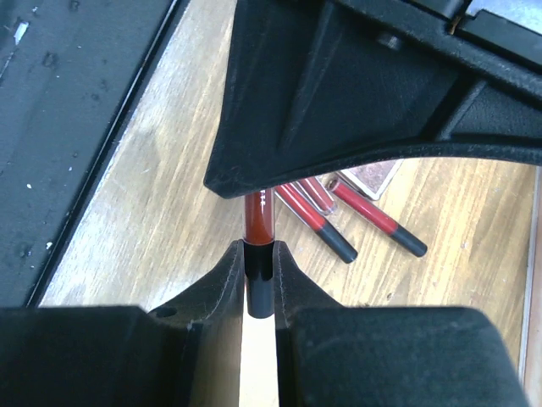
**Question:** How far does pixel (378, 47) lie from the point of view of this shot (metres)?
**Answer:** 0.08

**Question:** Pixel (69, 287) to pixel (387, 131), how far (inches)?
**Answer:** 8

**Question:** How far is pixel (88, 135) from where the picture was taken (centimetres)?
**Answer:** 20

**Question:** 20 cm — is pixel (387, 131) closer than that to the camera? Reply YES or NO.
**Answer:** YES

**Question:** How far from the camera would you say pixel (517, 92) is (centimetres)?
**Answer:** 7

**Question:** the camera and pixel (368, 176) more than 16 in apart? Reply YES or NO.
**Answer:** NO

